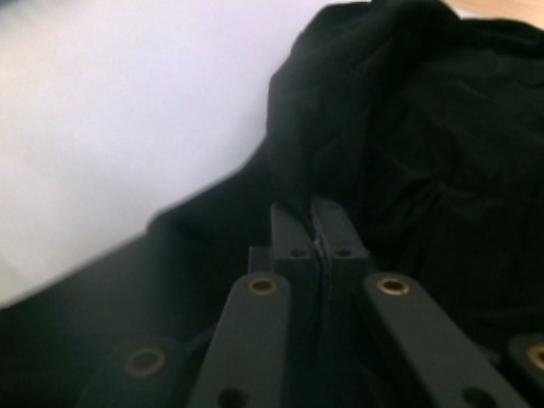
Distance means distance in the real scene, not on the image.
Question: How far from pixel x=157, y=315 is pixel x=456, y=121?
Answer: 17.7 centimetres

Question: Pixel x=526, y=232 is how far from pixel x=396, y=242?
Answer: 5.8 centimetres

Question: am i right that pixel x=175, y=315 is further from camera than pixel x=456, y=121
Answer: no

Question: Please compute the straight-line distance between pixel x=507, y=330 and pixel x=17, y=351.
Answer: 18.0 centimetres

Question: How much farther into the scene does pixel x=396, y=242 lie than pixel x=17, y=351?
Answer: 3.3 centimetres

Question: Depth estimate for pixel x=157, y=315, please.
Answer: 14.6 centimetres

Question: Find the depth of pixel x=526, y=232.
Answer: 16.5 centimetres

